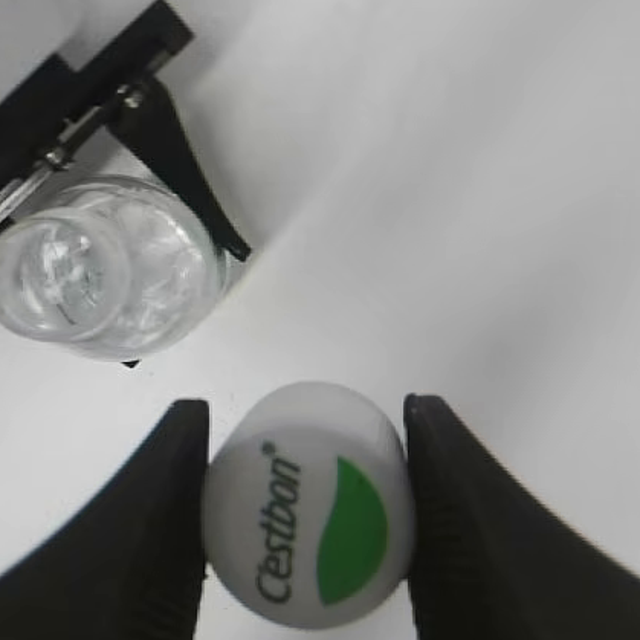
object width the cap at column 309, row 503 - 3 centimeters
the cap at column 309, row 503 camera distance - 10 centimeters
